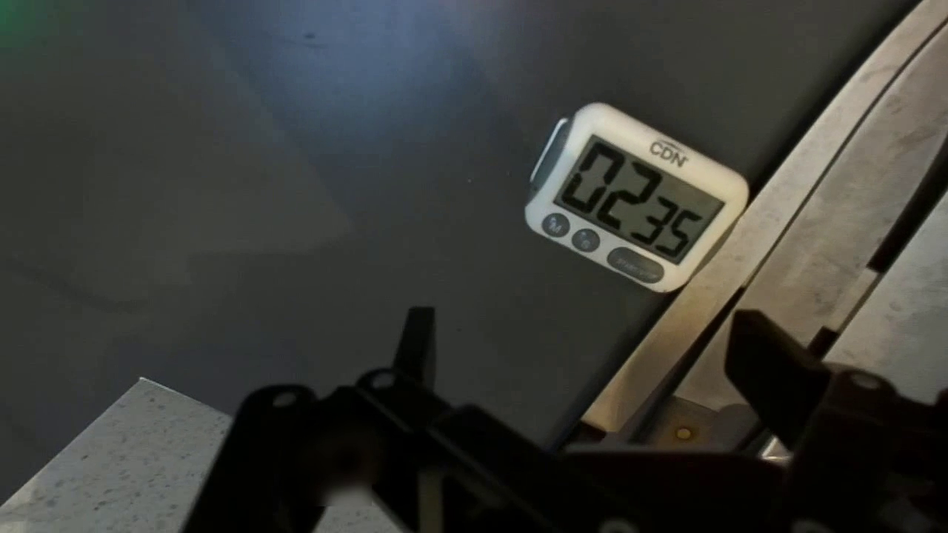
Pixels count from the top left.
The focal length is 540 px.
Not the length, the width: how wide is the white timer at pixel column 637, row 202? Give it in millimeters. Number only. 83
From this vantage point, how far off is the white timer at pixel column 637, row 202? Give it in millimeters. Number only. 231
